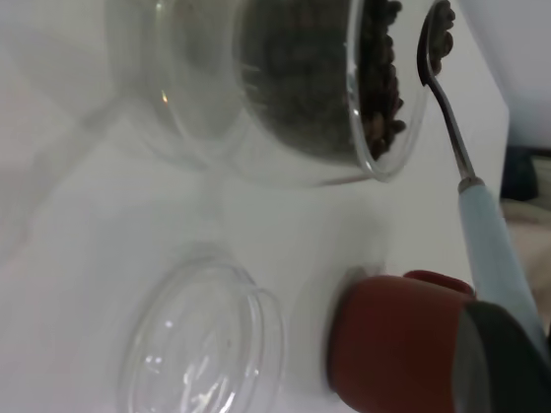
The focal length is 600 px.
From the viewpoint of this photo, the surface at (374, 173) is 8.1 in away.
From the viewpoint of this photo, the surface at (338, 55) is 7.2 in away.
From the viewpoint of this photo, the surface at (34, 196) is 7.0 in away.
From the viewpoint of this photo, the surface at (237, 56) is 8.6 in away.
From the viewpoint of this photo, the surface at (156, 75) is 8.6 in away.
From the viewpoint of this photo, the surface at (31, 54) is 6.8 in away.
